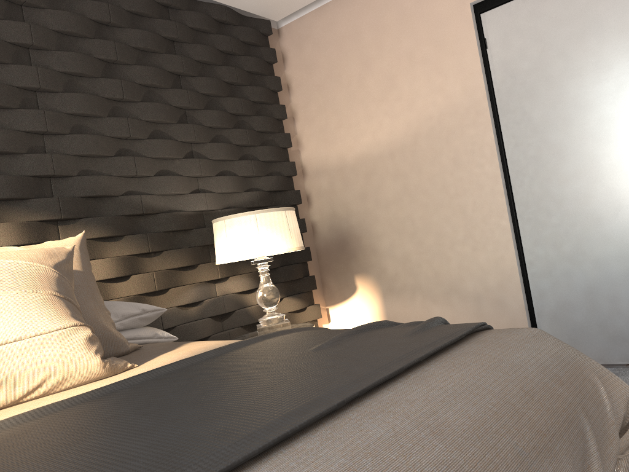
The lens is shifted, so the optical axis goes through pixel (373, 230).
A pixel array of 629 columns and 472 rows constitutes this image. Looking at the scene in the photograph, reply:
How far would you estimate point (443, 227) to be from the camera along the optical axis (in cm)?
329

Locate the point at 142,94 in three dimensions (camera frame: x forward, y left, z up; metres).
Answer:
(2.88, 1.23, 0.73)

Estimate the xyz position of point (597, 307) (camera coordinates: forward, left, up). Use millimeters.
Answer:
(2859, -1185, -407)

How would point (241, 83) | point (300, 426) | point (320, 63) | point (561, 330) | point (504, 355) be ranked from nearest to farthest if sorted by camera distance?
point (300, 426)
point (504, 355)
point (561, 330)
point (241, 83)
point (320, 63)

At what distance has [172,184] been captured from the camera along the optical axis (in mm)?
2907

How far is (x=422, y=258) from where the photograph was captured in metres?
3.39

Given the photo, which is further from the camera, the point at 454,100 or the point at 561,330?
the point at 454,100

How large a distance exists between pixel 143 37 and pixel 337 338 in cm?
235

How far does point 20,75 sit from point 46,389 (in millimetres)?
1687

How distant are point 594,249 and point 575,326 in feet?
1.41

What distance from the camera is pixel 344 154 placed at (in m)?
3.69

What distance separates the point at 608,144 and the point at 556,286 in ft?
2.63

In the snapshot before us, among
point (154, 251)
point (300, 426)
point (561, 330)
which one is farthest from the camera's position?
point (561, 330)

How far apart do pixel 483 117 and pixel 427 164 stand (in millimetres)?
446

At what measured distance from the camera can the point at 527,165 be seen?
119 inches

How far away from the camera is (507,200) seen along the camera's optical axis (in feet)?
10.1

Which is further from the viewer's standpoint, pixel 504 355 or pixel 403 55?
pixel 403 55

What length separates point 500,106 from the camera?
307 cm

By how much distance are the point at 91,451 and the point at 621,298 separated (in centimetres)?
262

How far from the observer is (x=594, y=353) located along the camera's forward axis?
289 cm

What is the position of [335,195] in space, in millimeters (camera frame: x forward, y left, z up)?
(3760, 266, 243)

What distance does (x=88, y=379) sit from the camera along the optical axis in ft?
4.57

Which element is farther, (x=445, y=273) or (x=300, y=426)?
(x=445, y=273)
